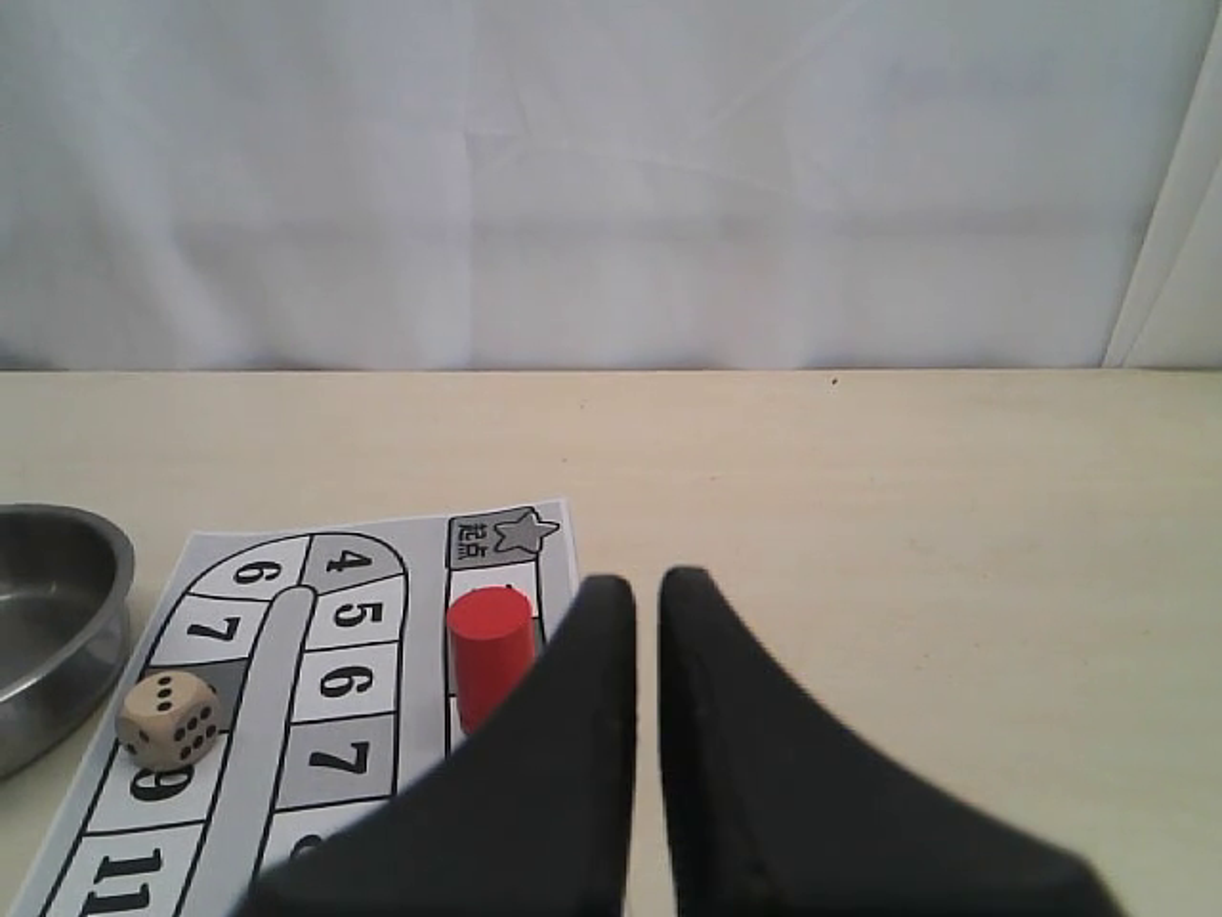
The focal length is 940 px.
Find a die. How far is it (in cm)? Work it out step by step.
Position in the image: (167, 717)
Opposite edges: (135, 686), (203, 755)
Size in the image = √((203 - 135)² + (755 - 686)²) = 97 px
Actual size ≈ 3.9 cm
Distance from the camera = focal length · actual size / size in the image = 940 · 3.9 / 97 = 37.8 cm
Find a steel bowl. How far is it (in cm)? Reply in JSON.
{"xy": [65, 558], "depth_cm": 47.3}
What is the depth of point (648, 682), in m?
0.42
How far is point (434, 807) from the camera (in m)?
0.07
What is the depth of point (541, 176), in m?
0.66
